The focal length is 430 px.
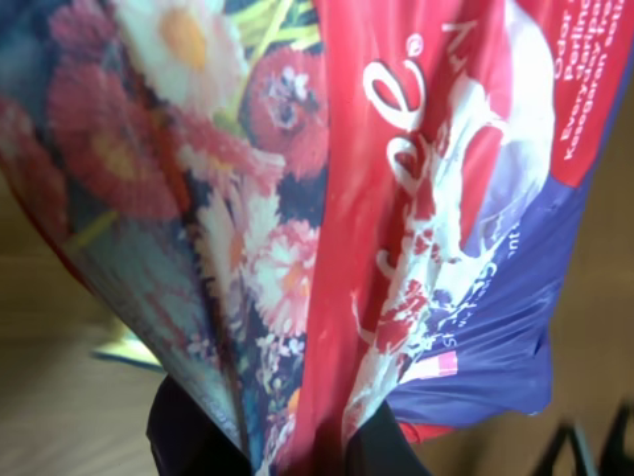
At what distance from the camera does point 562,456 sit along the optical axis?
0.420 m

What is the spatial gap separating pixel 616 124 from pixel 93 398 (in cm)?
94.1

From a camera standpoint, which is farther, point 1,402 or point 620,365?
point 620,365

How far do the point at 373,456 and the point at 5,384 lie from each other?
1.292 ft

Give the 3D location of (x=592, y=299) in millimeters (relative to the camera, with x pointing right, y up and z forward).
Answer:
(476, -106, 767)

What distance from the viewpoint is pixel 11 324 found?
0.340m

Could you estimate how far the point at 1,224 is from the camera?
33.8cm

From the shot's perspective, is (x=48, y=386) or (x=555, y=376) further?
(x=555, y=376)

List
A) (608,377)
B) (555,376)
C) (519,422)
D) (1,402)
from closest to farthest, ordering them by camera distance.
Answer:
1. (1,402)
2. (519,422)
3. (555,376)
4. (608,377)

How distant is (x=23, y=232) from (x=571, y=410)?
82.3 cm

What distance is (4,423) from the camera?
0.336 m

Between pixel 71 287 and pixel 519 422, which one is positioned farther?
pixel 519 422

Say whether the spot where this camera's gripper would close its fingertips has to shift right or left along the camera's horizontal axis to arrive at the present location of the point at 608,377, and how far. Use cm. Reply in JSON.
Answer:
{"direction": "right", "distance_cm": 52.4}

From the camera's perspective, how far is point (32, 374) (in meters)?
0.347

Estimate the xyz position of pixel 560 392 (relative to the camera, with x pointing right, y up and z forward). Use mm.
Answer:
(395, -250, 716)

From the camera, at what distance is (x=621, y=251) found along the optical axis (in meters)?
0.816

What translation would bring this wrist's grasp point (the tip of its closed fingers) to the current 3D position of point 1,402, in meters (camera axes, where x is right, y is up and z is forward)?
(-0.253, -0.102, 0.240)

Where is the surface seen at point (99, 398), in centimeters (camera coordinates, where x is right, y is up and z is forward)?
(-19.6, -14.5, 37.3)

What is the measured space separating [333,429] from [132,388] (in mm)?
380

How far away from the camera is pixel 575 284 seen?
29.23 inches

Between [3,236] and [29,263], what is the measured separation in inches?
1.19

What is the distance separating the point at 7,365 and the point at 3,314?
0.043 m

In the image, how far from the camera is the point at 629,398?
0.821m

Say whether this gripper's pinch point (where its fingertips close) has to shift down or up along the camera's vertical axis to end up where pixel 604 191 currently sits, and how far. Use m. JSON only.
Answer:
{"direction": "up", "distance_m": 0.118}

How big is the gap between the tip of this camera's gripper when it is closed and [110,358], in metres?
0.345

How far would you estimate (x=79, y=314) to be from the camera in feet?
1.203

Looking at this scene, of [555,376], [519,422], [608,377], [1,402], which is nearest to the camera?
[1,402]
